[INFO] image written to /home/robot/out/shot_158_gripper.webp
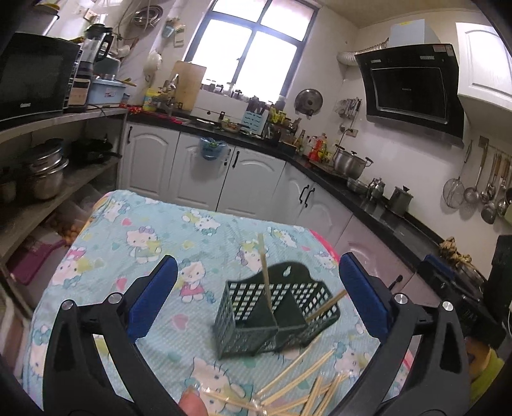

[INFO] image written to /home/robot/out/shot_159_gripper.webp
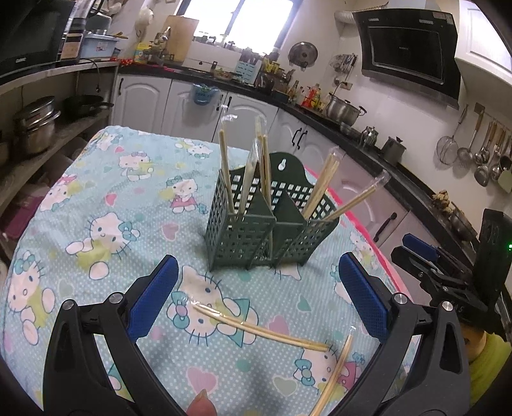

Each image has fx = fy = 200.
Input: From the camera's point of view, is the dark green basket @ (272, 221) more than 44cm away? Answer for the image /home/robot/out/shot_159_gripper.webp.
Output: No.
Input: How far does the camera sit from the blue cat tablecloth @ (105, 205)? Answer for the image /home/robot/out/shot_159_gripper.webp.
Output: Estimated at 26cm.
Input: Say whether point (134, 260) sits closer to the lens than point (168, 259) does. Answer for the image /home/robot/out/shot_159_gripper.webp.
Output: No.
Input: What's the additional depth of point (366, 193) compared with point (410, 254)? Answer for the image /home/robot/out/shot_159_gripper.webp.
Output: 10cm.
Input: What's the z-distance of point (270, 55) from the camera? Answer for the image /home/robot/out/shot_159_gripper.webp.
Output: It's about 151cm away.
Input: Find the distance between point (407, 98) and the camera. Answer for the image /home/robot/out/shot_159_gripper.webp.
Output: Roughly 88cm from the viewpoint.
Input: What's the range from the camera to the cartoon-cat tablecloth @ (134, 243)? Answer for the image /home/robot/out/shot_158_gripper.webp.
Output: 38cm or so.
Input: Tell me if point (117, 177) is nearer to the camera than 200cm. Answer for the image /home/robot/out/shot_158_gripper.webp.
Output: Yes.
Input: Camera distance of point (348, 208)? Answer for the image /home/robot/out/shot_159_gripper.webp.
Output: The depth is 26cm.
